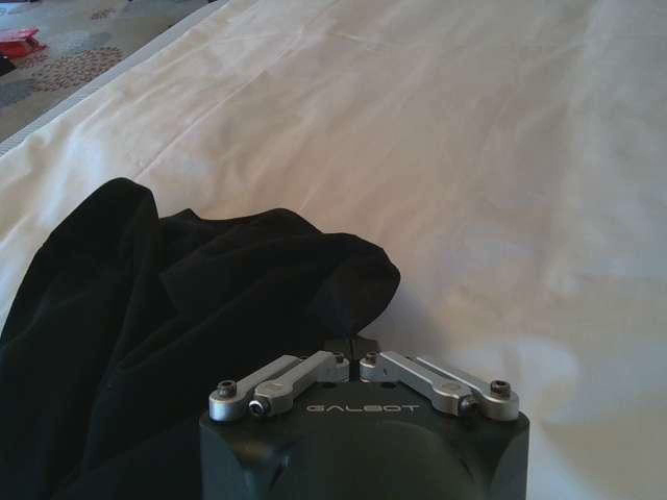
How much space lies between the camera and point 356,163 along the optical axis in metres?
0.404

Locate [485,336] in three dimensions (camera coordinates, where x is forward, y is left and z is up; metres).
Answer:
(0.269, -0.103, -0.056)

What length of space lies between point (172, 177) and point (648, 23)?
0.574 metres

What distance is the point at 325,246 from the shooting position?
0.909 feet

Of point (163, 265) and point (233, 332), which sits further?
point (163, 265)

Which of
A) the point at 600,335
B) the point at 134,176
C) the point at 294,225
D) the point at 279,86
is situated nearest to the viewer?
the point at 600,335

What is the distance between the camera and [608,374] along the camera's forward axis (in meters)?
0.241

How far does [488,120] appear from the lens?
416 mm

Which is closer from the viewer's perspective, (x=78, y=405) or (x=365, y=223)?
(x=78, y=405)

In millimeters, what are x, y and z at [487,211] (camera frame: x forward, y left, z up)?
(341, -133, 34)

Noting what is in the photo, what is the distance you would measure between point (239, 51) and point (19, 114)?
2222 millimetres

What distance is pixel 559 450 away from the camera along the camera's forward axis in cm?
21.8

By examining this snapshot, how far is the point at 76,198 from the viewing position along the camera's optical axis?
432mm

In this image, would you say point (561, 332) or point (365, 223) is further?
point (365, 223)

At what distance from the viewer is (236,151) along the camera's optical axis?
1.434ft

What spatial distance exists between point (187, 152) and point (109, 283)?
0.684ft

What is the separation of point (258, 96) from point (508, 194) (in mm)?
323

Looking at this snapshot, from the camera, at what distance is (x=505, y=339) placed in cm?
26.5

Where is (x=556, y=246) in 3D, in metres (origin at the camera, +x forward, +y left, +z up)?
(0.309, -0.173, 0.005)

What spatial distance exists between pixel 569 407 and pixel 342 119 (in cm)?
35.0

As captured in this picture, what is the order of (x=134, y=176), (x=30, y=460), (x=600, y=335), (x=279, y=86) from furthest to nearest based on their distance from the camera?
(x=279, y=86) > (x=134, y=176) > (x=600, y=335) > (x=30, y=460)

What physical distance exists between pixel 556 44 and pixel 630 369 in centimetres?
42.3

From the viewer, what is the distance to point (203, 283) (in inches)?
9.81
